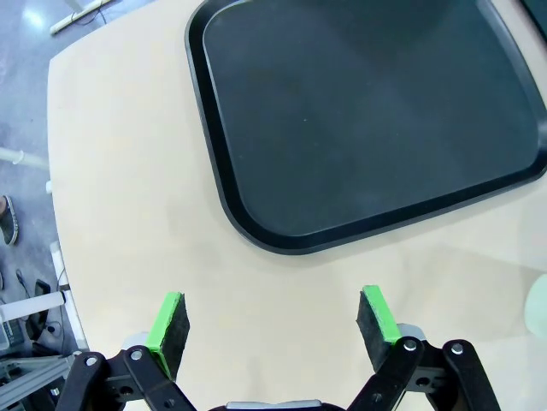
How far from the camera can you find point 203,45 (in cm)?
25.9

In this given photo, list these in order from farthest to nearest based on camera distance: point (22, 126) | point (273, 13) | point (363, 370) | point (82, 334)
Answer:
point (22, 126) → point (82, 334) → point (273, 13) → point (363, 370)

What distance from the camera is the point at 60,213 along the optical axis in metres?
0.263

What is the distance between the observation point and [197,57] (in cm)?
25.2

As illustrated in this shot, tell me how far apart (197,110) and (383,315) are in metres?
0.226

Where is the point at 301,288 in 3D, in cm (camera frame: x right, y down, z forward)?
(2.2, 6.2, 24.2)

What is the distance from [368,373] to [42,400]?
1.502 m

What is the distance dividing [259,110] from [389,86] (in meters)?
0.117

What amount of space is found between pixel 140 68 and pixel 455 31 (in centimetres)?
32.5

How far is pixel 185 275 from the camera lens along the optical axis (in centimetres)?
24.8

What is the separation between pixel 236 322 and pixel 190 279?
52mm

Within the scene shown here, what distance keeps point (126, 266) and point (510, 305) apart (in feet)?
1.192

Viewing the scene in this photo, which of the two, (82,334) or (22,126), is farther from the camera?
(22,126)

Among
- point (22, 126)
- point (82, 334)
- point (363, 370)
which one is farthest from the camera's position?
point (22, 126)

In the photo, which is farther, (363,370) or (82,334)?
(82,334)

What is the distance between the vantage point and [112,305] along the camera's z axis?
0.823 feet

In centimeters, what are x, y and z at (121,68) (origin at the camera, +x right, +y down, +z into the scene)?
(-15.5, -14.5, 26.7)

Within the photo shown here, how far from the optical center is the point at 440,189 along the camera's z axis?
237mm

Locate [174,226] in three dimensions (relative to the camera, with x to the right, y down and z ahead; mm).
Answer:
(-83, 13, 252)

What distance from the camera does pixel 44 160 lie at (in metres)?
0.947

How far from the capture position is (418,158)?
24.0 centimetres

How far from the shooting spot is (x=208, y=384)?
0.241 metres

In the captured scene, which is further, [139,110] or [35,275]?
[35,275]
